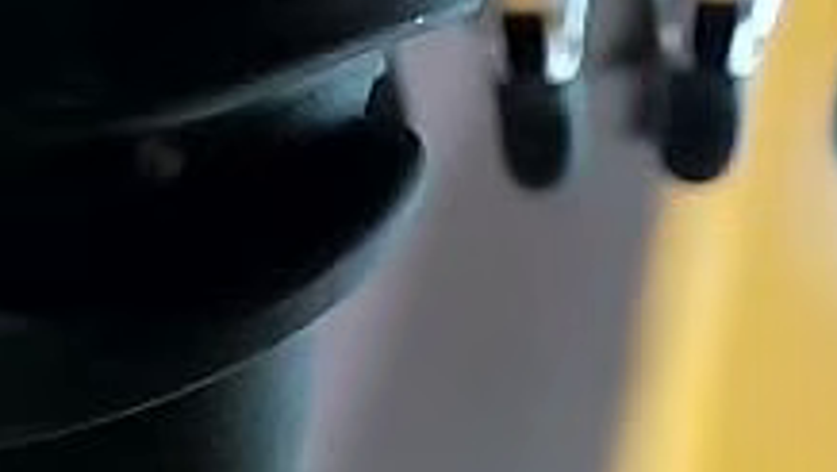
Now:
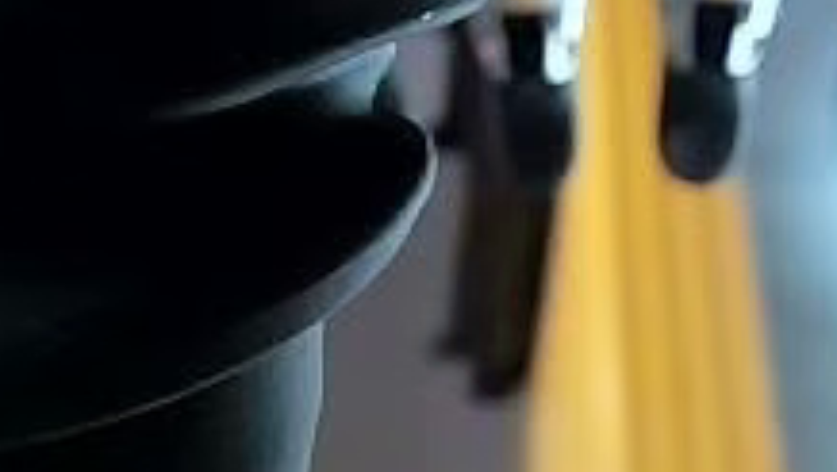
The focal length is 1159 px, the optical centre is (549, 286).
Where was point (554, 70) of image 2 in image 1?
on the gripper
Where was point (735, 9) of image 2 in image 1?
on the gripper
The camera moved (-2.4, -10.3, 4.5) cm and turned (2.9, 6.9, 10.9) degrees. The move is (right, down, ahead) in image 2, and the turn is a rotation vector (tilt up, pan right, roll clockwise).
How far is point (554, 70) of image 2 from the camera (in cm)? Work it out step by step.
Match in image 1: it moves with the camera, so can't triangulate
Depth by eye ≈ 18.0 cm
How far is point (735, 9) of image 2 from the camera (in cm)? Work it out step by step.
Match in image 1: it moves with the camera, so can't triangulate
Depth by eye ≈ 17.0 cm
